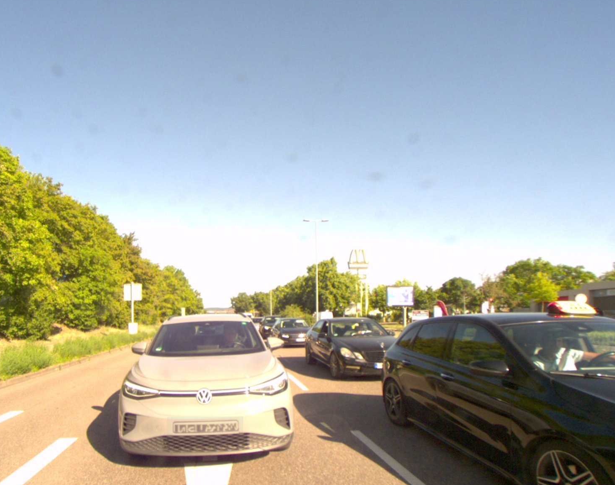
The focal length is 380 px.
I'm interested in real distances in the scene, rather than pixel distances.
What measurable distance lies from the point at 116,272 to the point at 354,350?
26104 mm

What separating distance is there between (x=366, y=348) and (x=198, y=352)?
547 cm

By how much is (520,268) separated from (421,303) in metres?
17.7

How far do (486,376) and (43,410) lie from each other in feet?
23.5

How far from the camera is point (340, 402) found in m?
7.15

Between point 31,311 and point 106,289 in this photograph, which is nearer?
point 31,311

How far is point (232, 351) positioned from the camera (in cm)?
459

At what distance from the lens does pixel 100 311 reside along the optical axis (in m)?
27.2

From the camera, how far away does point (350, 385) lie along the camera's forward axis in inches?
354

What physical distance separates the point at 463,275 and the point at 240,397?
7217 cm

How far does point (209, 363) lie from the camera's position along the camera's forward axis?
4.29m

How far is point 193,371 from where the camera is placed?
4007mm

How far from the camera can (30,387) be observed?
8.24 metres

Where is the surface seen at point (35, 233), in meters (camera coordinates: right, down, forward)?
(-11.87, -0.61, 15.03)

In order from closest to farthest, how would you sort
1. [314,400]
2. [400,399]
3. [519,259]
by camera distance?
[400,399] < [314,400] < [519,259]

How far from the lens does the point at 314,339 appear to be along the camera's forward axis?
36.9ft

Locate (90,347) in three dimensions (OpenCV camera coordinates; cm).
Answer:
(-885, 412, 1376)

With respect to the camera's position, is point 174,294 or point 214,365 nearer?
point 214,365

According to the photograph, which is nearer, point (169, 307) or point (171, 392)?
point (171, 392)

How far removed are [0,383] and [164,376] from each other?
727 centimetres

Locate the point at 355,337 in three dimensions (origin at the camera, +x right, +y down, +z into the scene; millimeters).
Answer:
(1290, 2702, 11159)

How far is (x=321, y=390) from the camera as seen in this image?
27.3ft

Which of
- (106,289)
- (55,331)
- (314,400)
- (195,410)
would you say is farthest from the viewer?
(106,289)
